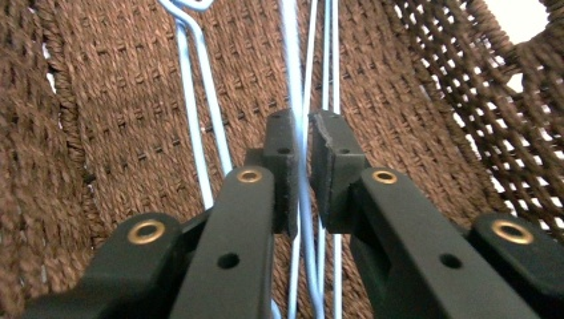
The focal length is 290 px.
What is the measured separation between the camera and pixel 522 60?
161 millimetres

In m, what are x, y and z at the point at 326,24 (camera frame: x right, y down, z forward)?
(0.034, -0.103, 0.218)

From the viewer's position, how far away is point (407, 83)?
0.722ft

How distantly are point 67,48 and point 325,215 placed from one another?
201mm

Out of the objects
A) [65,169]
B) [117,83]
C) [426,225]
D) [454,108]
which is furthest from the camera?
[454,108]

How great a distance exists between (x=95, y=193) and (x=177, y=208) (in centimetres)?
4.8

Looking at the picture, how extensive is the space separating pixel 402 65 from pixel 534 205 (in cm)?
12.9

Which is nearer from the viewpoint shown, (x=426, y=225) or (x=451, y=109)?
(x=426, y=225)

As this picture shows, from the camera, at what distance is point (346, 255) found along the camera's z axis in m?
0.183

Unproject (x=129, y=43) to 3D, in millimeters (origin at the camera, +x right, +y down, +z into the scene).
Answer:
(-103, -79, 193)

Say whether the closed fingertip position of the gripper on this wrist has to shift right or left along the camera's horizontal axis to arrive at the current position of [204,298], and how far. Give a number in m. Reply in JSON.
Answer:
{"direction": "left", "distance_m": 0.017}

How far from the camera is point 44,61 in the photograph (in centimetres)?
17.7

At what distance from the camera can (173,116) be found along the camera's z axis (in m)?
0.187

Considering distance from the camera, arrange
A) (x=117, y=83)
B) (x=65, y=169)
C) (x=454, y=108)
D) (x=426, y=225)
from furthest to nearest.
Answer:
(x=454, y=108) → (x=117, y=83) → (x=65, y=169) → (x=426, y=225)

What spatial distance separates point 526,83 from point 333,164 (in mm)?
154

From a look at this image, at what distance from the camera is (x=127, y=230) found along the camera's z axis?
0.205 ft

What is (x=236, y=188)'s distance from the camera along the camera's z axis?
0.074 metres

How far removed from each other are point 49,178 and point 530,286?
0.606ft

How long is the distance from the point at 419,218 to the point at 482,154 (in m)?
0.181

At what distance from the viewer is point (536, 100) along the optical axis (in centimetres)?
16.1

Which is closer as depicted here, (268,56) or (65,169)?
(65,169)

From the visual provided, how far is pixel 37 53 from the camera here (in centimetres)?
17.3

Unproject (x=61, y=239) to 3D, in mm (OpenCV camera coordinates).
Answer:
(-102, 37, 133)

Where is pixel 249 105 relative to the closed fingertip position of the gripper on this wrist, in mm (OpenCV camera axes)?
(-27, -32, 89)

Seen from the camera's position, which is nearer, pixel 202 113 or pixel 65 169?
pixel 65 169

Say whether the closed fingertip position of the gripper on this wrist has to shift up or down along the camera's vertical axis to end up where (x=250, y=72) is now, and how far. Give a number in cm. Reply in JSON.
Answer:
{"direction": "up", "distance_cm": 5.7}

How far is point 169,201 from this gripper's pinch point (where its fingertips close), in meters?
0.103
